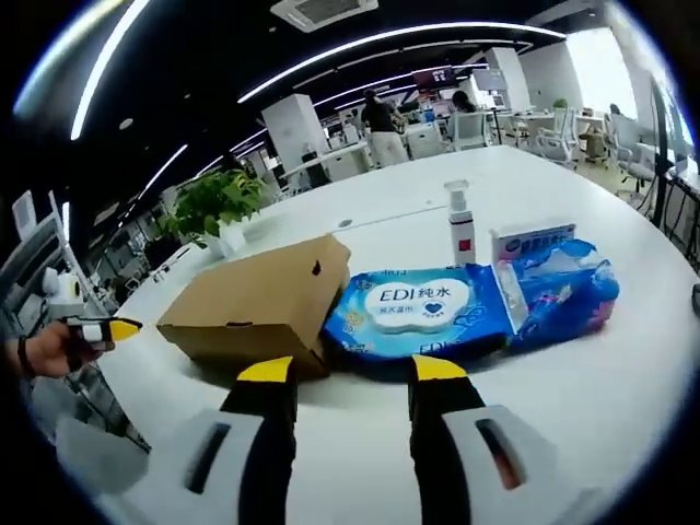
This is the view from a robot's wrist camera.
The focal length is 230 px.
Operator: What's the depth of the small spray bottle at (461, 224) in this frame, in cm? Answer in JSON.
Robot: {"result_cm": 22.9}
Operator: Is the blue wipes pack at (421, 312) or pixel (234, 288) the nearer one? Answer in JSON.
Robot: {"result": "blue wipes pack at (421, 312)"}
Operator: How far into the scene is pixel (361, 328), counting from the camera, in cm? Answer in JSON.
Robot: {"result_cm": 21.6}
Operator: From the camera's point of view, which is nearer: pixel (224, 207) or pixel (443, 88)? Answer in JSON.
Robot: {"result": "pixel (224, 207)"}
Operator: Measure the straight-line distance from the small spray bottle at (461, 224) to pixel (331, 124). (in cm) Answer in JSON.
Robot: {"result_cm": 624.4}
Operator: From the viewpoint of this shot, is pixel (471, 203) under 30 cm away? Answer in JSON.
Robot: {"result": false}
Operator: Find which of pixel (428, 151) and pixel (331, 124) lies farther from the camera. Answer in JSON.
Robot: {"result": "pixel (331, 124)"}
